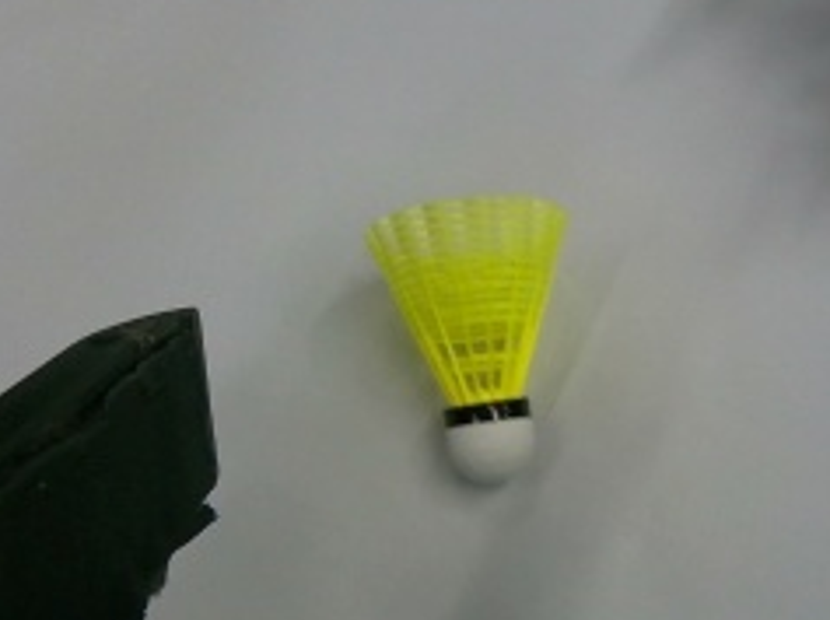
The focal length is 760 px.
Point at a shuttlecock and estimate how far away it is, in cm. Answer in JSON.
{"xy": [474, 302], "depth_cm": 22.1}
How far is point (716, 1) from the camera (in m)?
0.33
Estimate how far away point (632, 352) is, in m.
0.26
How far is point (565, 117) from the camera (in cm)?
30.4
